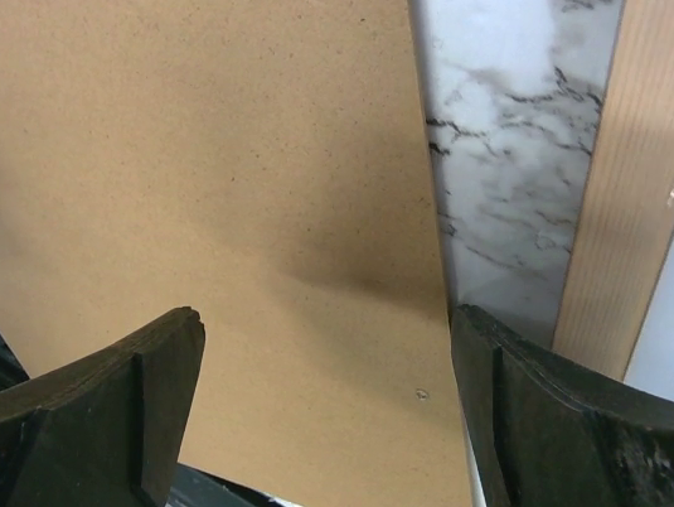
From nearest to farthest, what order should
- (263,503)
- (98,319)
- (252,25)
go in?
(252,25) → (98,319) → (263,503)

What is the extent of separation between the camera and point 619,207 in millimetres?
111

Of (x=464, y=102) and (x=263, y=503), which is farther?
(x=263, y=503)

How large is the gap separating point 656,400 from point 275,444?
0.192 metres

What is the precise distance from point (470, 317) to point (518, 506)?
4.8cm

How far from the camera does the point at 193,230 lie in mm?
185

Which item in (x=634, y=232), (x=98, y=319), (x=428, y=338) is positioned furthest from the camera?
(x=98, y=319)

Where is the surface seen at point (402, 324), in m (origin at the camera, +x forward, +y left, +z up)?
(0.162, -0.021, -0.023)

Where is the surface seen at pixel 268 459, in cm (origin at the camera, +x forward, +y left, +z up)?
(24.7, 3.4, -10.3)

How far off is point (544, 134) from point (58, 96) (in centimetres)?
16.8

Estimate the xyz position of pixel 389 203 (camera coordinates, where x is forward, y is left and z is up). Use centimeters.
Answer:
(14.1, -1.5, 1.4)

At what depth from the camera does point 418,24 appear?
4.52 inches

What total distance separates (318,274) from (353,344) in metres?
0.030

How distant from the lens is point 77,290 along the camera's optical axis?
250mm

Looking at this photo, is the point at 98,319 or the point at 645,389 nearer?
the point at 645,389

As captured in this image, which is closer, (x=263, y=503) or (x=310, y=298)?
(x=310, y=298)

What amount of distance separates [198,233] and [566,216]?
125mm

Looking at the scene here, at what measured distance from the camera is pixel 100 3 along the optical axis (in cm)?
15.3

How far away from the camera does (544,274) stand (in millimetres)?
132

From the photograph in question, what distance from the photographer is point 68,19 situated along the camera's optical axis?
16.2 cm

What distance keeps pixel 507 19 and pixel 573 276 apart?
0.065 m

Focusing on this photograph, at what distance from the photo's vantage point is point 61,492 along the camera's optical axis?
0.246 feet

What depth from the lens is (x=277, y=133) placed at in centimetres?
14.7
